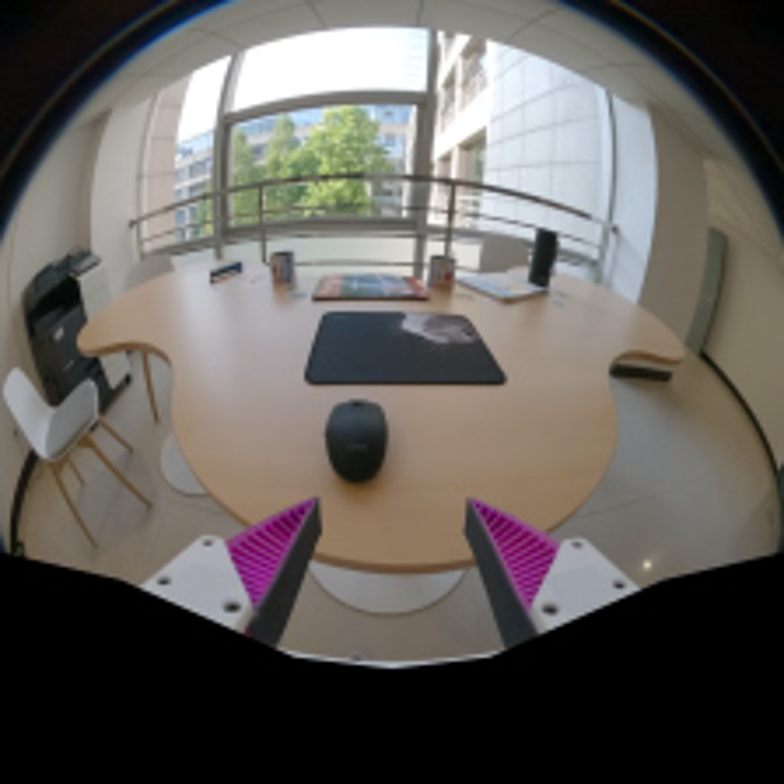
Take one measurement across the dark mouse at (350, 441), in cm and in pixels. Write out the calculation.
True size ≈ 5.7 cm
Opposite edges: (327, 441), (386, 441)
Size in the image = 386 − 327 = 59 px
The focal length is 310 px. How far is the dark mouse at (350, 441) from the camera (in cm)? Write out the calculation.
Depth = focal length × true size ÷ size in the image = 310 × 5.7 ÷ 59 = 29.9 cm
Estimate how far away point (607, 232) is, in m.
1.737
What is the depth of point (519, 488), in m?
0.283
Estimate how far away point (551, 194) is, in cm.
240.7
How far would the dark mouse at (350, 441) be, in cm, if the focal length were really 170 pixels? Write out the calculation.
Depth = focal length × true size ÷ size in the image = 170 × 5.7 ÷ 59 = 16.4 cm
